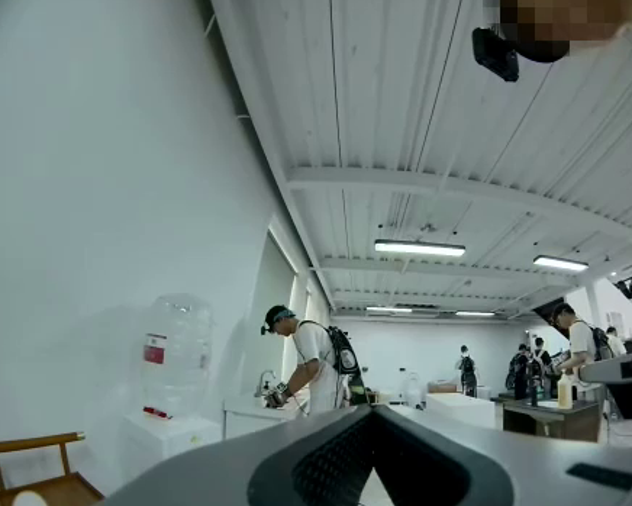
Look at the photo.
| the point at (205, 228) distance to camera | 1.36 m |
| the point at (431, 344) distance to camera | 4.05 m |
| the point at (258, 321) distance to camera | 2.29 m |
| the point at (237, 248) distance to camera | 1.72 m |
| the point at (416, 181) distance to camera | 1.93 m |
| the point at (271, 351) distance to camera | 2.56 m |
